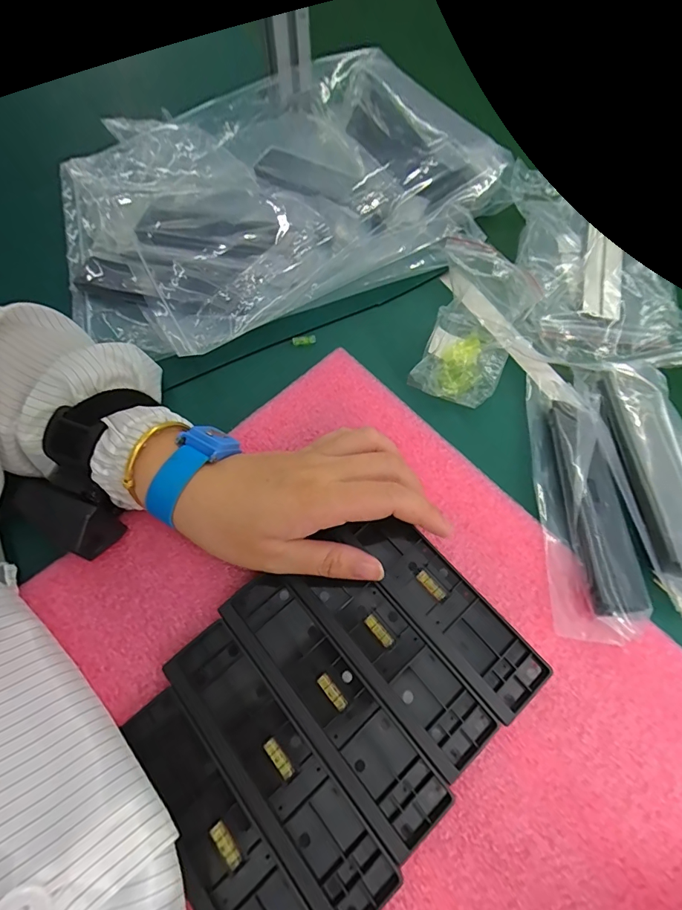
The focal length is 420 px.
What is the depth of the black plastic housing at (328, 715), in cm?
24.3
